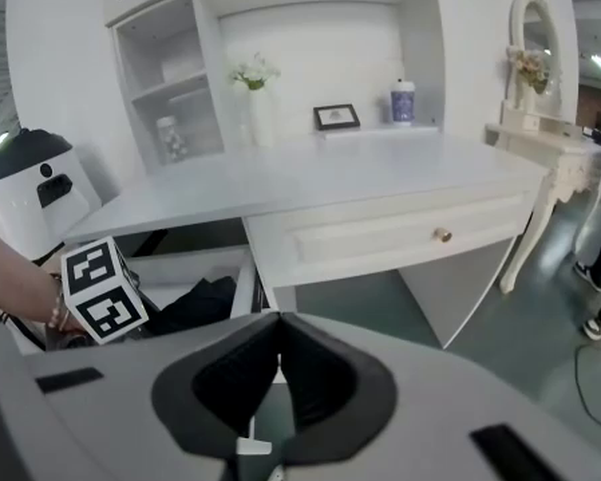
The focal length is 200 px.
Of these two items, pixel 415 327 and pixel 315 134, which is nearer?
pixel 315 134

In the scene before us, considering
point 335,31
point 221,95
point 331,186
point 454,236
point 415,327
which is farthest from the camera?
point 415,327

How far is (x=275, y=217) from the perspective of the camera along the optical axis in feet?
0.84

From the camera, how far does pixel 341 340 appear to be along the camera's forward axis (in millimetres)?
81

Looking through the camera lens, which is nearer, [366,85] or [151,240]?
[151,240]

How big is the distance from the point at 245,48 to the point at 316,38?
0.26 metres

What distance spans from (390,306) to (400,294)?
99 millimetres

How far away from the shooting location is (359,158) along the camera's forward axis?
35.8 cm

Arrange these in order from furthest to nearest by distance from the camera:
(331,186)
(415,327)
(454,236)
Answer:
1. (415,327)
2. (454,236)
3. (331,186)

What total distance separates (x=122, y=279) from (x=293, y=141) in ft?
1.89

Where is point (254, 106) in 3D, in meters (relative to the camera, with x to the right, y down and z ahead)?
(-0.129, -0.388, 0.496)

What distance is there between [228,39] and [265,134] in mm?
417

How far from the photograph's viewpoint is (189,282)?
40.2 cm

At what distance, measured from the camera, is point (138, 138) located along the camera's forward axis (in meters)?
0.45

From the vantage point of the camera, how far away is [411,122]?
598 millimetres

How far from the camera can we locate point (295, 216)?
256 mm

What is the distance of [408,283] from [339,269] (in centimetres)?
85.2

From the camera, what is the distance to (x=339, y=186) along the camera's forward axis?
261mm

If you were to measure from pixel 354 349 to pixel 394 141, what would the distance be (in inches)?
21.18

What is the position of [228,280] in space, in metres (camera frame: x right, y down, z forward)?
(-0.117, 0.068, 0.317)

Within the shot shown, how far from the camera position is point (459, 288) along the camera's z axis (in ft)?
2.02

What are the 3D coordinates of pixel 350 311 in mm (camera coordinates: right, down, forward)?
(237, 342, 949)

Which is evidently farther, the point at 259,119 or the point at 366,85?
the point at 366,85
